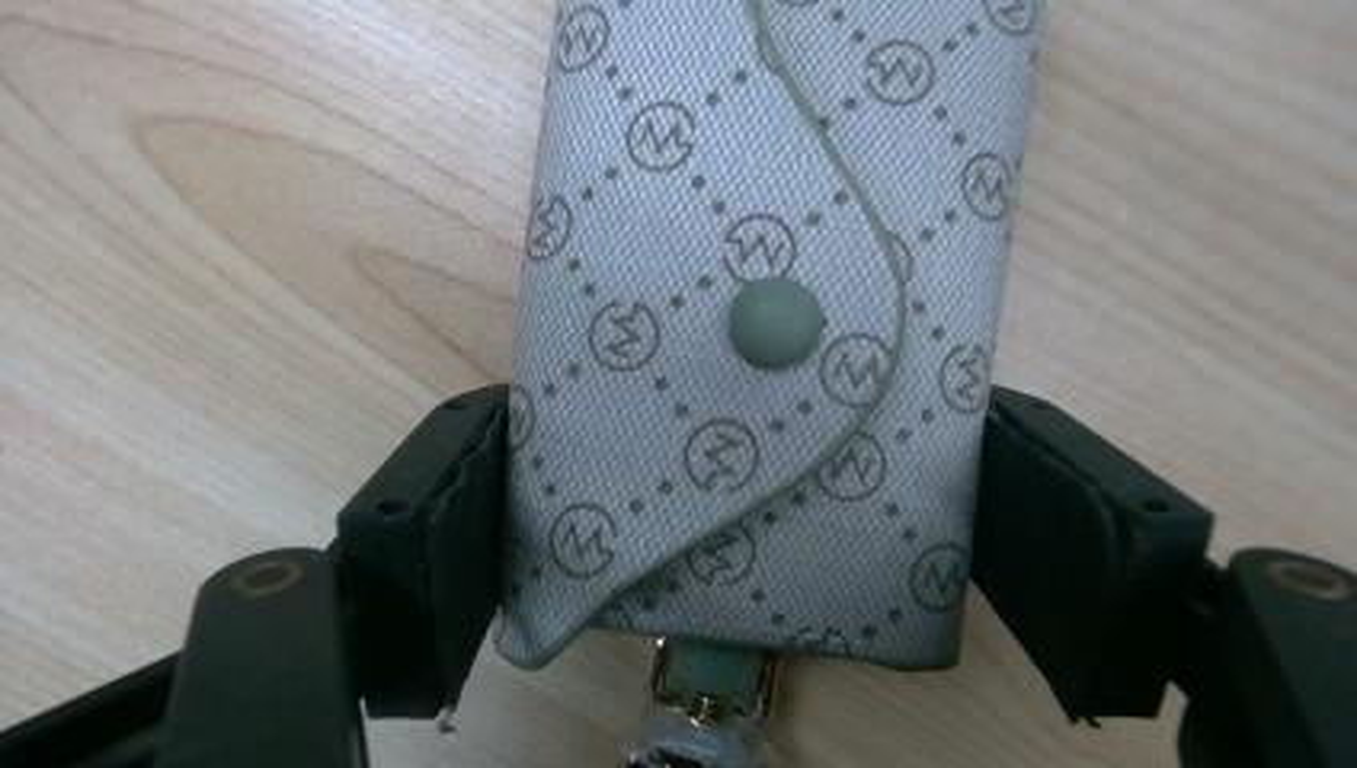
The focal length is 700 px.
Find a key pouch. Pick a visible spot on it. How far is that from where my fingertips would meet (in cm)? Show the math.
Where the fingertips would meet: at (732, 424), depth: about 11.2 cm
Key pouch: at (769, 321), depth: about 7.4 cm
Forward = object depth - fingertip depth = 7.4 - 11.2 = -3.8 cm
Right of the fingertips: about 0.1 cm
Down from the fingertips: about -1.3 cm
Total distance = sqrt(forward^2 + right^2 + down^2) = sqrt((-3.8)^2 + 0.1^2 + (-1.3)^2) = 4.0 cm
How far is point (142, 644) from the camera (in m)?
0.110
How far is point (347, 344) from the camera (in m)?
0.108
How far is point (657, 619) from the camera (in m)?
0.080
